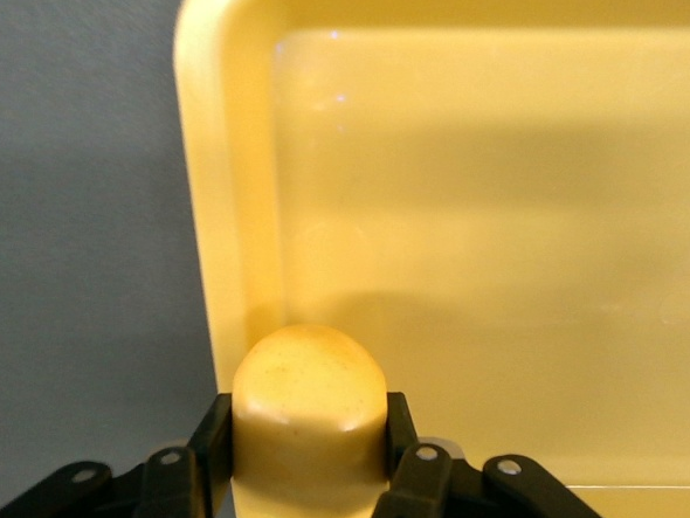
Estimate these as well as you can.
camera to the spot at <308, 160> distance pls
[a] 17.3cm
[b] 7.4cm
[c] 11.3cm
[a]
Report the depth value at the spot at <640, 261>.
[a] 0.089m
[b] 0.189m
[b]
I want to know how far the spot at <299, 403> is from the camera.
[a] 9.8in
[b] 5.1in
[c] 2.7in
[b]
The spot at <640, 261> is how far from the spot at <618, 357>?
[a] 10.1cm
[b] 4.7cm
[b]
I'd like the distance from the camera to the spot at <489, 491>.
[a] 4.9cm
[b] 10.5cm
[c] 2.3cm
[b]
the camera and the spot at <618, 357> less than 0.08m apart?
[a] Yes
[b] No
[b]
